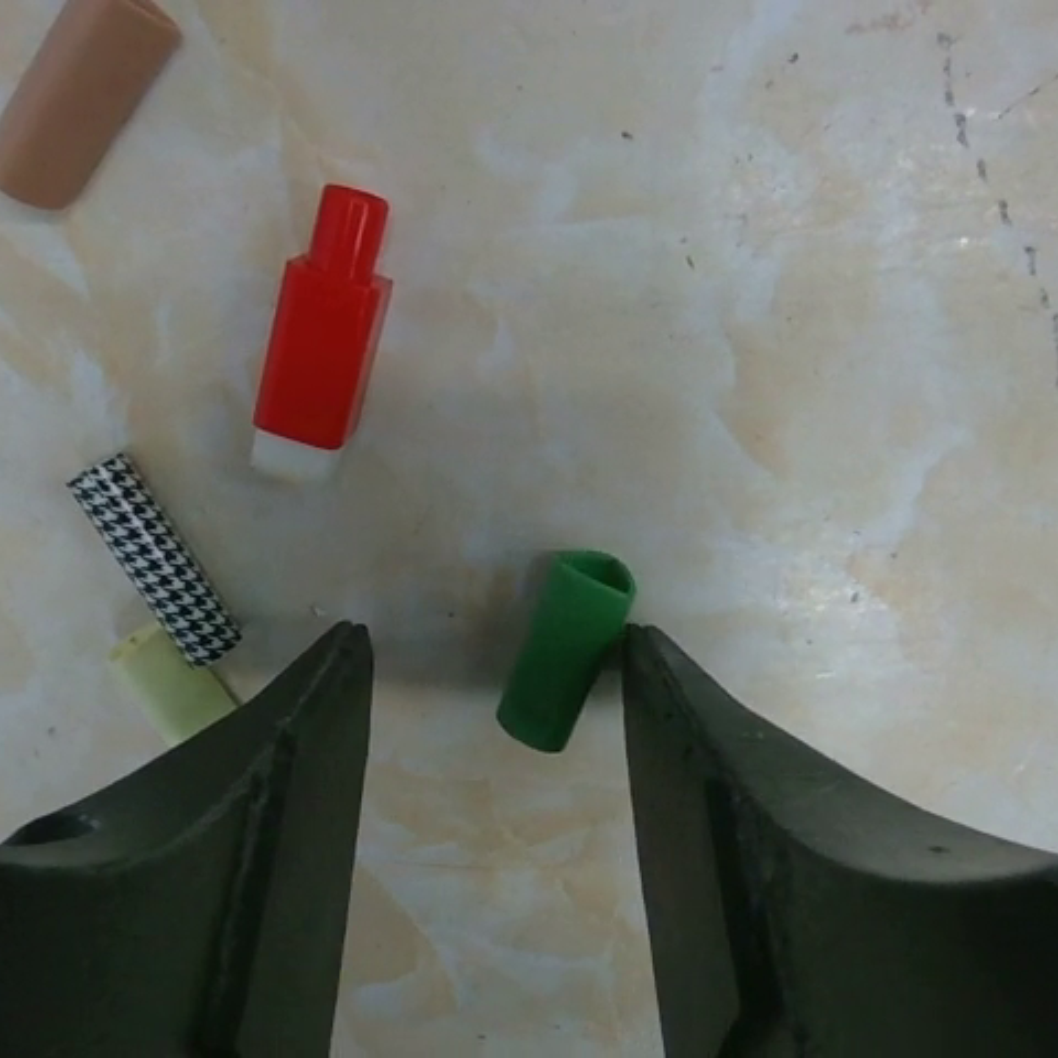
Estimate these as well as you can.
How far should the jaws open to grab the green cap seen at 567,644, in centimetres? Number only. 1.2
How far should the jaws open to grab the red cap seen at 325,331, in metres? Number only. 0.014
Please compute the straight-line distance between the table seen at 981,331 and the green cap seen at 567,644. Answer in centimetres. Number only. 7.2
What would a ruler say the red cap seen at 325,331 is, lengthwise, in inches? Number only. 1.6
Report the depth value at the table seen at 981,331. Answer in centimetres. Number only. 12.9
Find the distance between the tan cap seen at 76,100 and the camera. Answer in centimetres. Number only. 12.1
